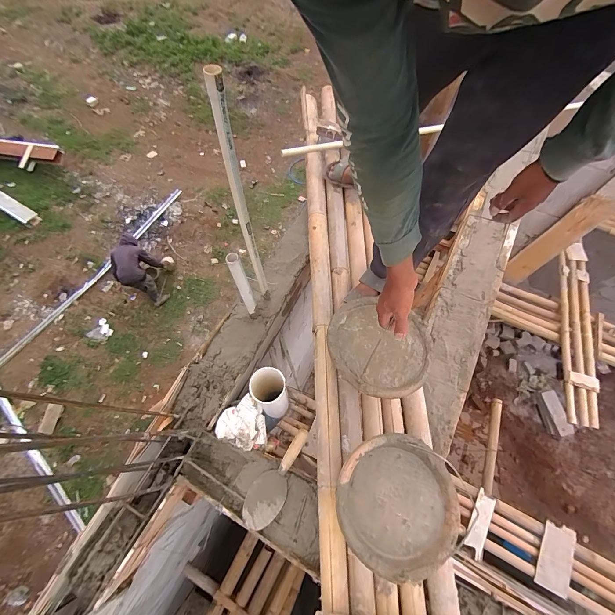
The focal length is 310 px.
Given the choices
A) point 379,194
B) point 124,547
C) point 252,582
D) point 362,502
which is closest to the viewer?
point 379,194

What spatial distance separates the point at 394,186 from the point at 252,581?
2.318 m

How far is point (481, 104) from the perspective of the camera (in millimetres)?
444

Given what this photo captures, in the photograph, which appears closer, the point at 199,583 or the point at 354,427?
the point at 354,427

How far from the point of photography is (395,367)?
2.442 ft

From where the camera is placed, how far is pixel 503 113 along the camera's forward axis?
1.414ft

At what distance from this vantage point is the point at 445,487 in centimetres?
66.1

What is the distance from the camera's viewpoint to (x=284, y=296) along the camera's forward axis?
105.5 cm

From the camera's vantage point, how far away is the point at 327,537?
724mm

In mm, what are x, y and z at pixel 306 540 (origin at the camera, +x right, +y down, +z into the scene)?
(-2, 588, 778)

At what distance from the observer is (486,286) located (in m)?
1.091

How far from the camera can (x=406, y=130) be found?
0.381 meters

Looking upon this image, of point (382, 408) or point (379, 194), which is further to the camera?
point (382, 408)

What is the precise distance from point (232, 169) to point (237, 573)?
2252 mm

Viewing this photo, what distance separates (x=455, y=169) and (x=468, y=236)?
2.485ft

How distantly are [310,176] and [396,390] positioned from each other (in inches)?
33.40

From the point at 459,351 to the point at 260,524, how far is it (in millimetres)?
760

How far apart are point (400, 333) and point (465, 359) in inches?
21.64

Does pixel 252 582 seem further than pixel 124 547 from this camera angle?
Yes

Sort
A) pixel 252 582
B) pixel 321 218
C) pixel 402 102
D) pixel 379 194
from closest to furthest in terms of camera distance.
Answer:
pixel 402 102 < pixel 379 194 < pixel 321 218 < pixel 252 582

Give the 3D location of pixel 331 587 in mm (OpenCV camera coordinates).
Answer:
(53, 624, 686)

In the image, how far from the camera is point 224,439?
860mm

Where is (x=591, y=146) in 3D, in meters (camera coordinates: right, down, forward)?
(0.364, -0.207, 0.396)
